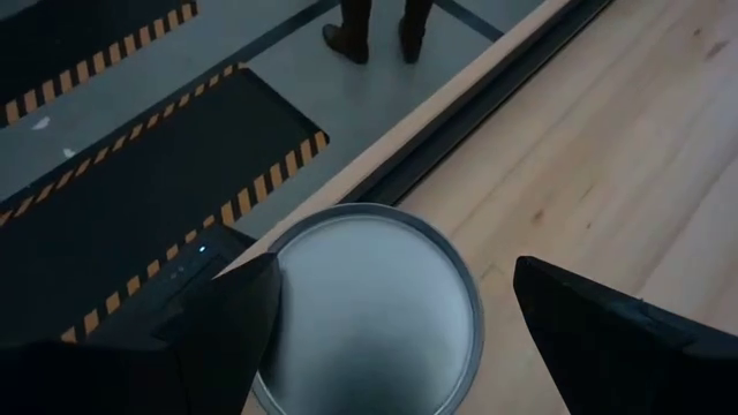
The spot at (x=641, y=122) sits 24.8 cm from the camera.
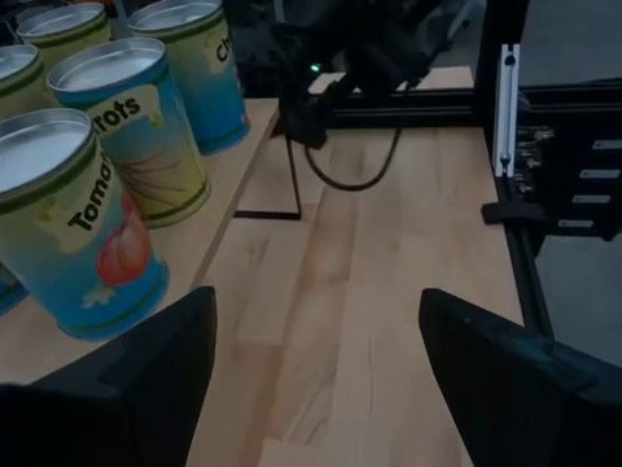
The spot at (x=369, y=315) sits 38.4 cm from the camera.
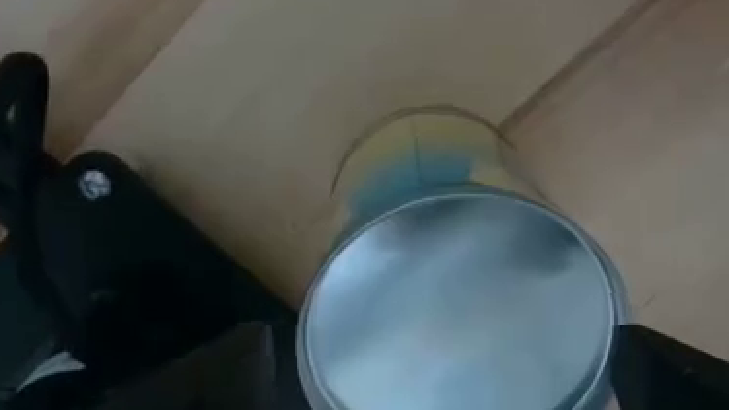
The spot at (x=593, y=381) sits 13.2 cm from the camera.
